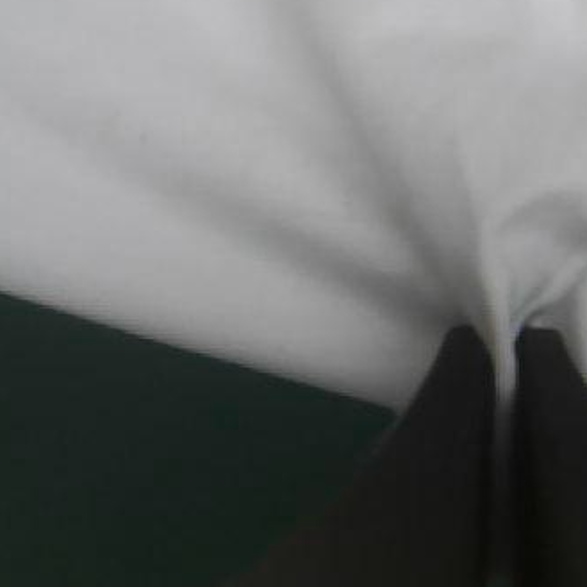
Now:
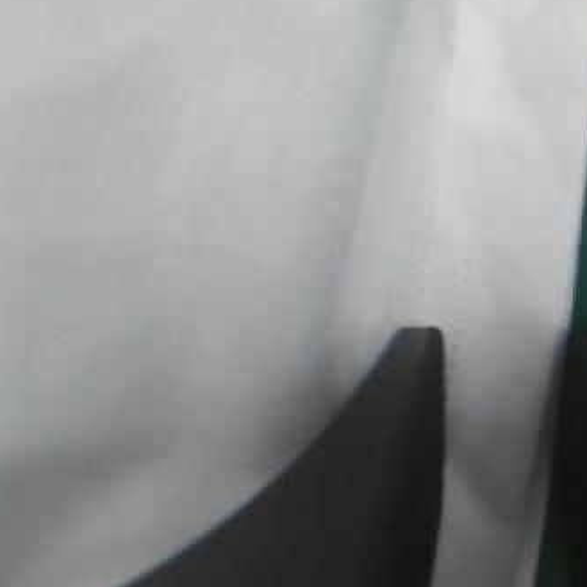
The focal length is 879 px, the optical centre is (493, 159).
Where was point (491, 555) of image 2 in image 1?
out of view
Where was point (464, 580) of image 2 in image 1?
out of view
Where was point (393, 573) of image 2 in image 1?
on the gripper
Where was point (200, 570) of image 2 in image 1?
on the gripper
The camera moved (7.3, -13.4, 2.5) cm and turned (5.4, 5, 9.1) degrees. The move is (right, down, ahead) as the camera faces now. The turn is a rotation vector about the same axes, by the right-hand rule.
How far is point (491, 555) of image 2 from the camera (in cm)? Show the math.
Same point in image 1: out of view, so can't triangulate
Depth by eye ≈ 12.2 cm
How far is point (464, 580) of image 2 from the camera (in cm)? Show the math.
Same point in image 1: out of view, so can't triangulate
Depth by eye ≈ 12.1 cm
